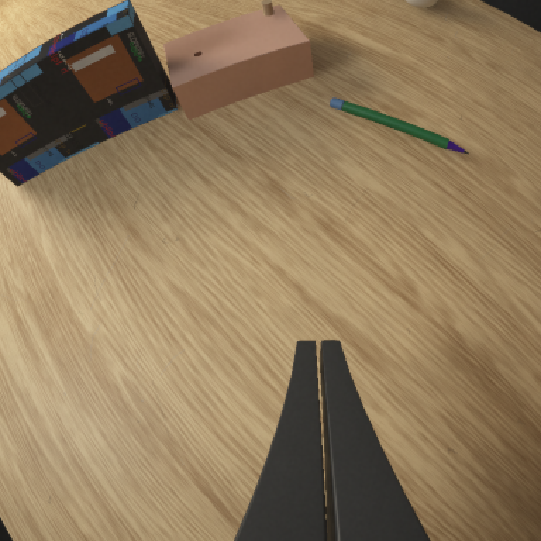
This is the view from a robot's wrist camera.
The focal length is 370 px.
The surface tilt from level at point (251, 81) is 90°.
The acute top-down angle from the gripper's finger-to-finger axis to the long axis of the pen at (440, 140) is 30°.
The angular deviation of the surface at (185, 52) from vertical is 90°.
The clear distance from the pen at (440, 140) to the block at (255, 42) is 3.6 cm.
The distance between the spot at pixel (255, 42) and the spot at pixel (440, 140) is 15.2 cm.
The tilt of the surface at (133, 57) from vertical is 0°.
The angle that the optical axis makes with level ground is 67°.
